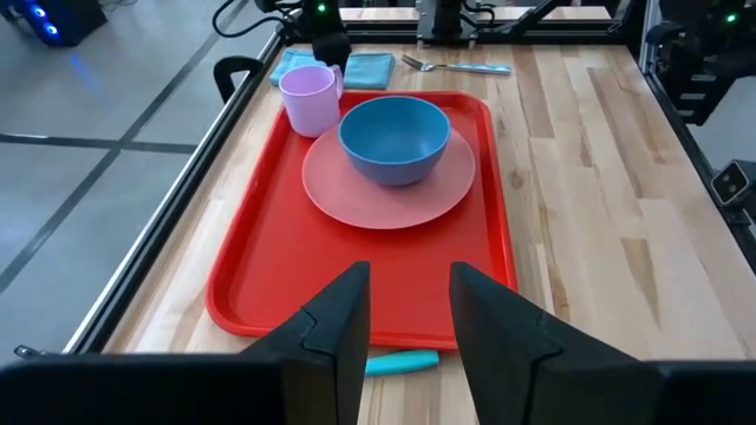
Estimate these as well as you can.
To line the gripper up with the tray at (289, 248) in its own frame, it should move 13 cm left and 15 cm down.
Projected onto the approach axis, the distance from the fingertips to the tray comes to 35 cm.
